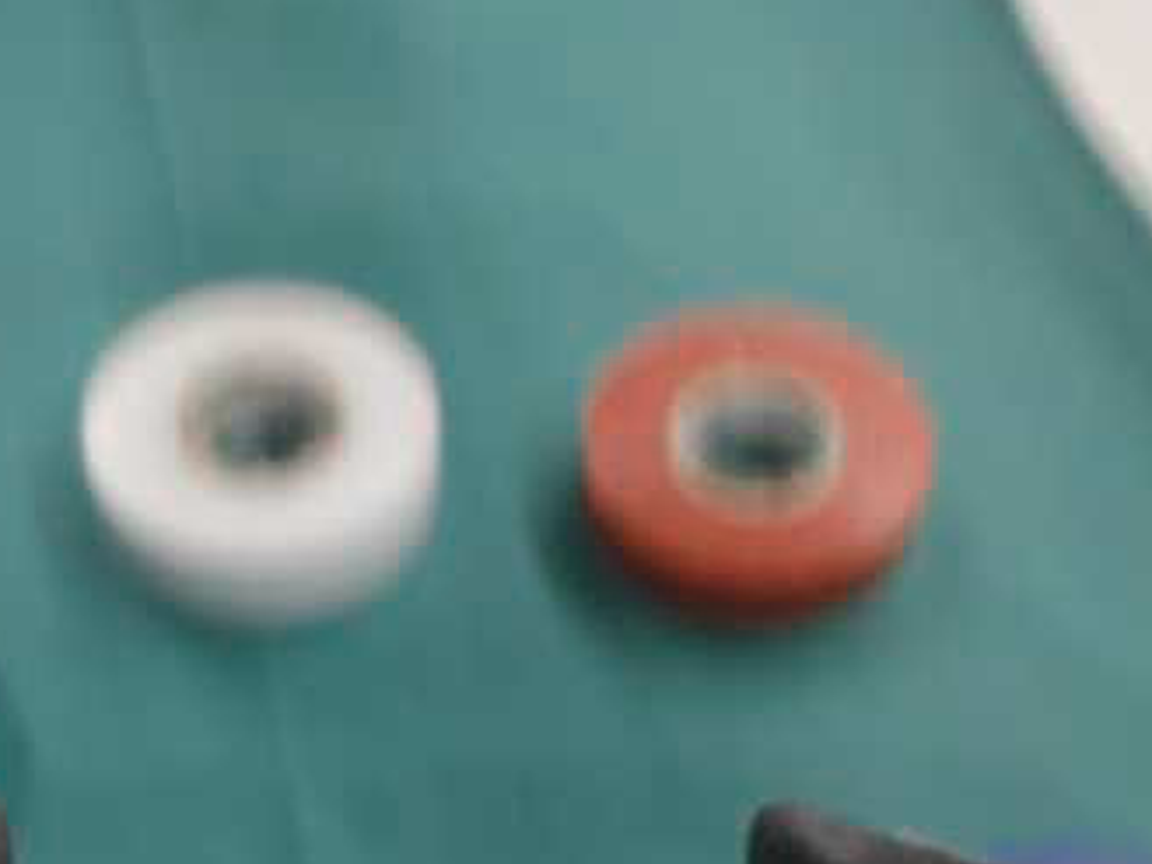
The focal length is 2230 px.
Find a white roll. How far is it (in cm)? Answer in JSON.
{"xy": [264, 418], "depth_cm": 48.7}
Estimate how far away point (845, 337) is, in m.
0.490
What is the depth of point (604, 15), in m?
0.583
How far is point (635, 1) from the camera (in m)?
0.586
